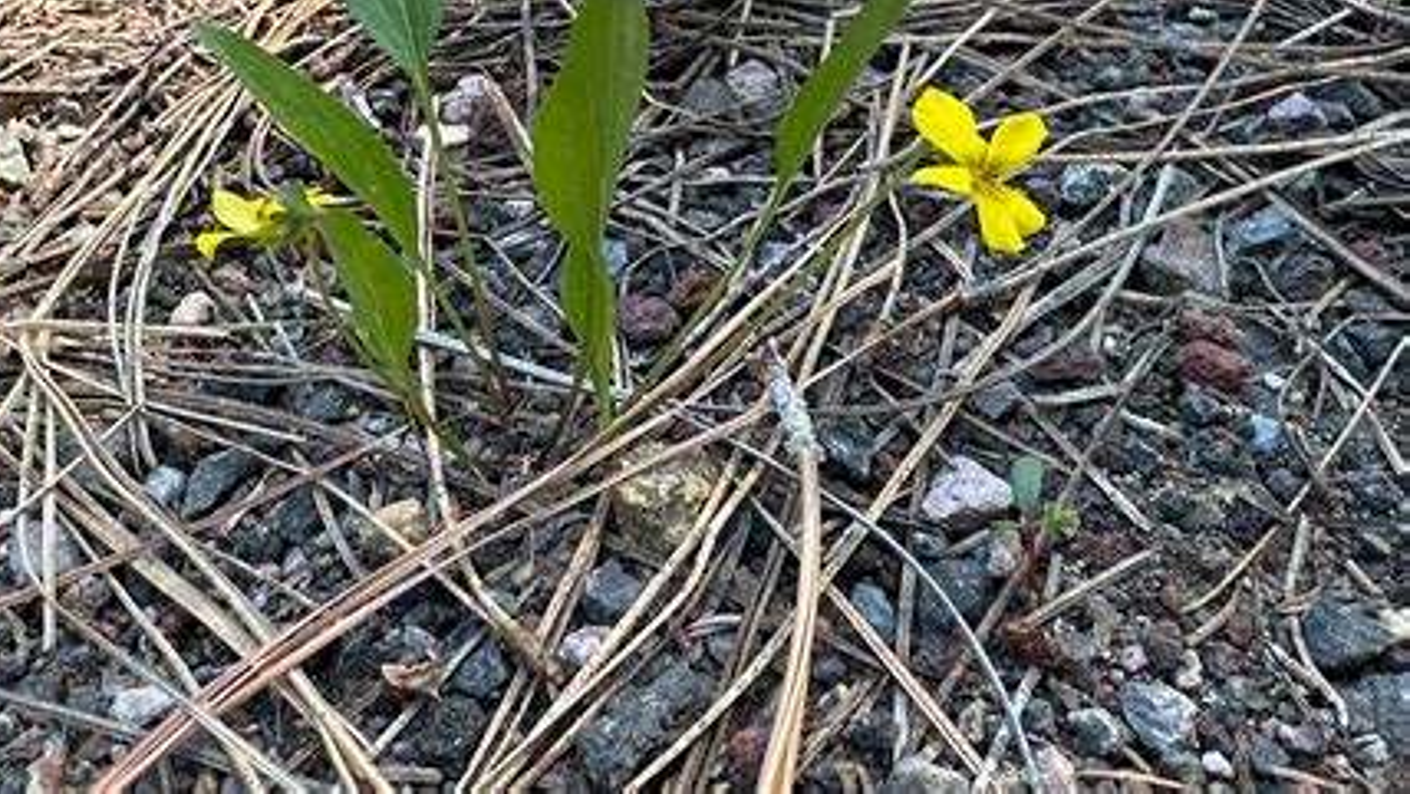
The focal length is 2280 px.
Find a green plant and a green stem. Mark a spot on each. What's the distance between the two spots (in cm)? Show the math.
Green plant: pixel (564, 140), depth ≈ 22.2 cm
Green stem: pixel (466, 252), depth ≈ 24.1 cm
Difference across the image ≈ 1.6 cm
Depth difference = 24.1 − 22.2 = 1.9 cm
Total distance = √(difference across the image² + depth difference²) = √(1.6² + 1.9²) = 2.5 cm
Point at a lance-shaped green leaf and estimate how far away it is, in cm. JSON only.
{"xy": [591, 149], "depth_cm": 22.4}
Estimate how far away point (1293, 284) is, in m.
0.257
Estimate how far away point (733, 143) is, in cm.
28.4
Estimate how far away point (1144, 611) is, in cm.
22.5
